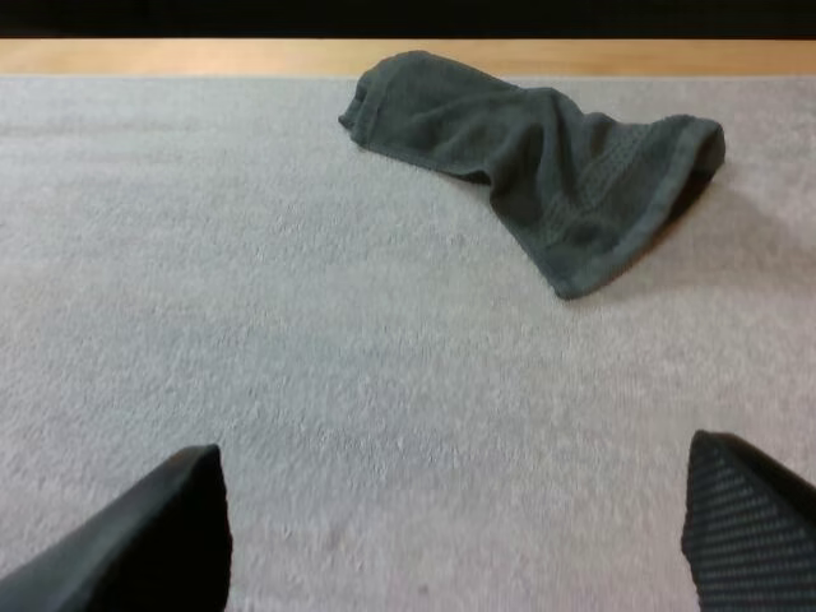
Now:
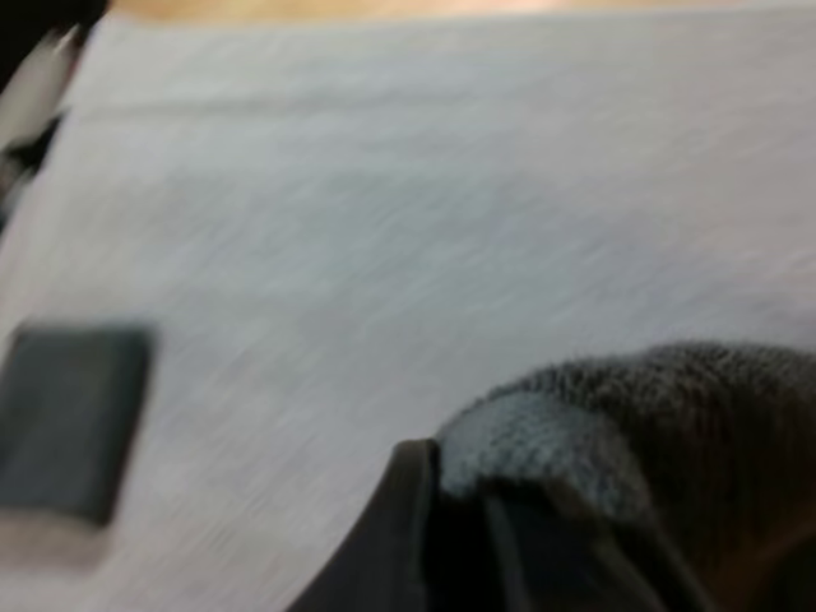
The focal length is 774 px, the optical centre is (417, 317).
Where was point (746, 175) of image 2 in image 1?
[391, 172]
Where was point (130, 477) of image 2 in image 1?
out of view
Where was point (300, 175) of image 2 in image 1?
[26, 180]
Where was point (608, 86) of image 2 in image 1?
[297, 119]
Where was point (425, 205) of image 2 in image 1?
[142, 198]
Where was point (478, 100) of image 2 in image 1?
[195, 127]
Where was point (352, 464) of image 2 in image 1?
[52, 396]
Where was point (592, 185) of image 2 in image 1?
[282, 181]
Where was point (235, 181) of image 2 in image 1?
out of view
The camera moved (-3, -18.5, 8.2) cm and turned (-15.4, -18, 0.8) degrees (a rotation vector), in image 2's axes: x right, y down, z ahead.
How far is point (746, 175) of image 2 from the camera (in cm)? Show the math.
Match in image 1: (391, 172)
Lens distortion: small
Corrected for the turn = (391, 172) rotated by (15.4, 18, -0.8) degrees = (647, -75)
Parallax in y = -75 - 175 = -250 px
Pixels from centre = -75 - 317 = -392 px
Depth = (focal length * move down - pixels from centre * move ahead) / parallax = (774 * (-18.5) - (-392) * 8.2) / (-250) = (-14319 - (-3214.4)) / (-250) = -11104.6 / (-250) = 44.4 cm
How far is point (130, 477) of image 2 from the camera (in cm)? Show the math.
Match in image 1: out of view, so can't triangulate
Depth by eye ≈ 55.1 cm
